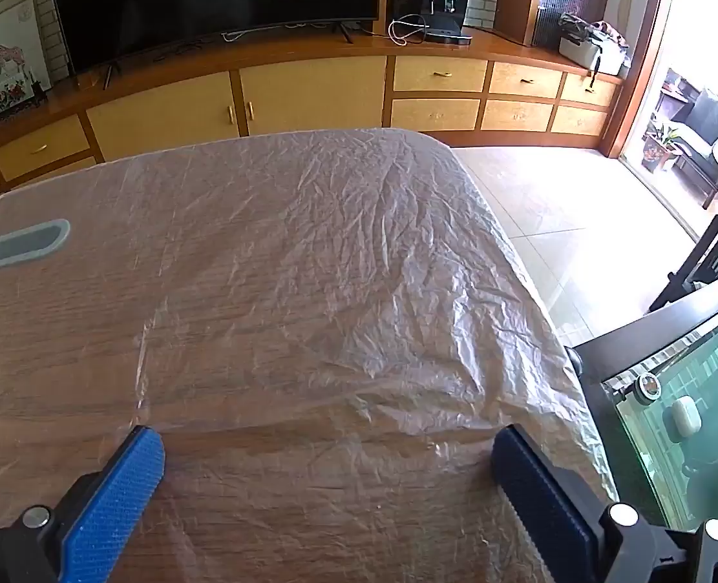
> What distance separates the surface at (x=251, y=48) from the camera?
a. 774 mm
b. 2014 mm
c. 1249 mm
c. 1249 mm
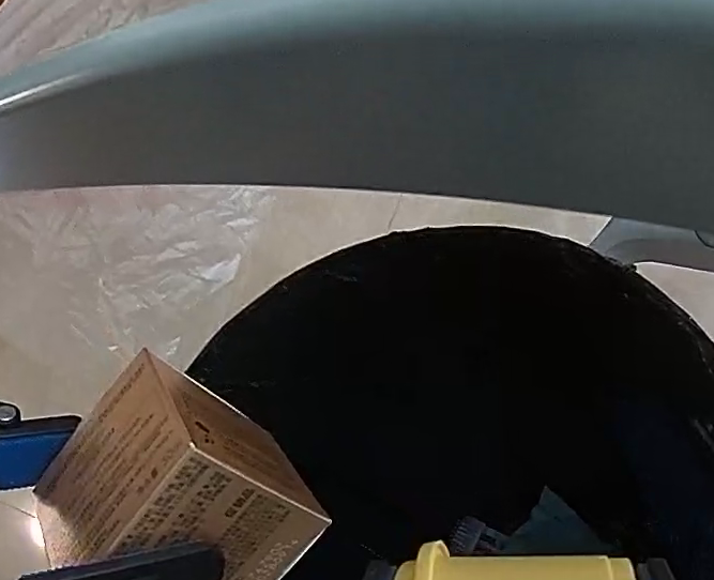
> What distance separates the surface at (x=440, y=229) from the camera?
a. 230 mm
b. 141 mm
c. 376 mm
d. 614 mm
a. 230 mm
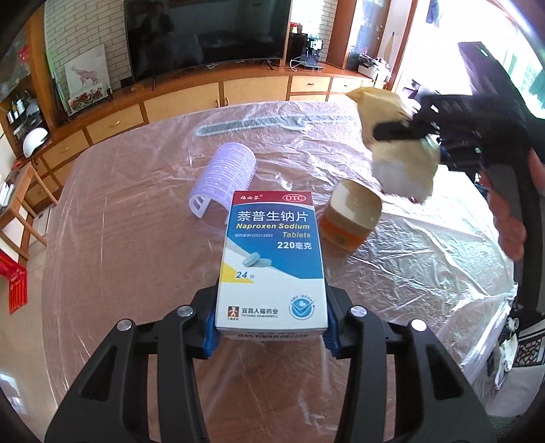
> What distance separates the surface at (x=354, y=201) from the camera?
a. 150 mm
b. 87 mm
a. 150 mm
